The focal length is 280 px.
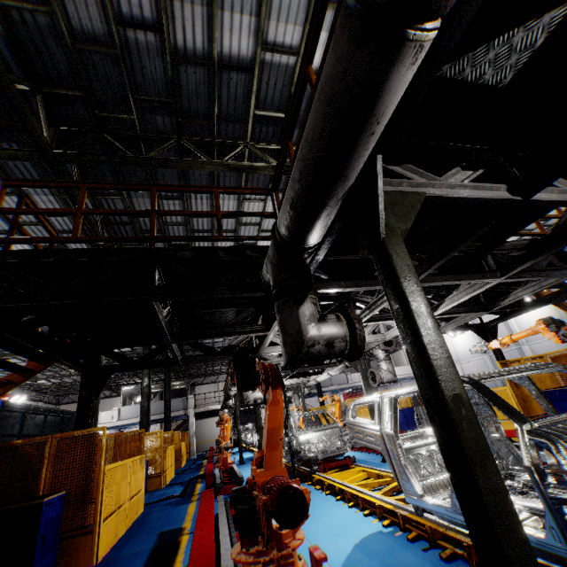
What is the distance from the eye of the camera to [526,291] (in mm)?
6762

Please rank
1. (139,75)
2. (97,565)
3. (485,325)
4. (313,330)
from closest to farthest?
(313,330) → (97,565) → (139,75) → (485,325)

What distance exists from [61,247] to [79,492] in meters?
9.02

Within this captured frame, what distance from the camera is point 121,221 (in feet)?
34.0

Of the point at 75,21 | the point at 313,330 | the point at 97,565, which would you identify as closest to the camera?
the point at 313,330

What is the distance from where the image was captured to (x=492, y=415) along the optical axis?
4.40 metres

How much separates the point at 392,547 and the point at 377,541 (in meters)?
0.30

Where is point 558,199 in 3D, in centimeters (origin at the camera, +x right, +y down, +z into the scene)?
(306, -93, 315)

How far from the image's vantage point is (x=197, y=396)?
129ft

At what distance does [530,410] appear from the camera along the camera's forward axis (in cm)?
850

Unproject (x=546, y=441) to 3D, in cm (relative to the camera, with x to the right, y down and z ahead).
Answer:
(204, 123, 220)

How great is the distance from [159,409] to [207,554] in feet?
93.0

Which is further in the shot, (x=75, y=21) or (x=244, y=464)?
(x=244, y=464)

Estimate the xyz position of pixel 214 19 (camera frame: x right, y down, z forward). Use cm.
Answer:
(-138, -529, 570)

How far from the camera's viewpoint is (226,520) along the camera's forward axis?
4.80 meters

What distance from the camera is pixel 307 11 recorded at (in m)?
5.84

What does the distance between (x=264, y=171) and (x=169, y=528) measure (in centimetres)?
900

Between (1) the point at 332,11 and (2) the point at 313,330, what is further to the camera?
(1) the point at 332,11

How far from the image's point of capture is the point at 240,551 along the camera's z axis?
251 cm

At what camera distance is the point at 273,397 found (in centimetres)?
333

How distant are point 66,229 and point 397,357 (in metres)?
42.9

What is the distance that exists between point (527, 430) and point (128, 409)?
31.5 m

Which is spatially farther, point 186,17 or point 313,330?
point 186,17
